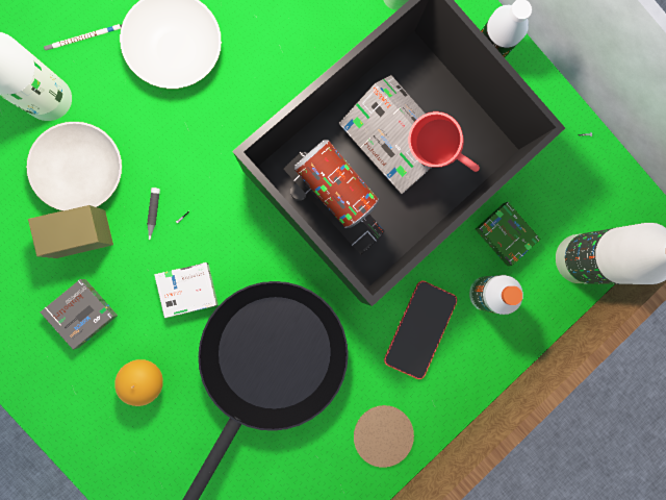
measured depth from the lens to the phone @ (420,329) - 108.6 cm
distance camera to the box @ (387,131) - 101.8 cm
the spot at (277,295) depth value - 107.5 cm
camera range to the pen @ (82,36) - 108.1 cm
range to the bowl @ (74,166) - 107.4 cm
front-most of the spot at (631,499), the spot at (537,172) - the spot at (537,172)
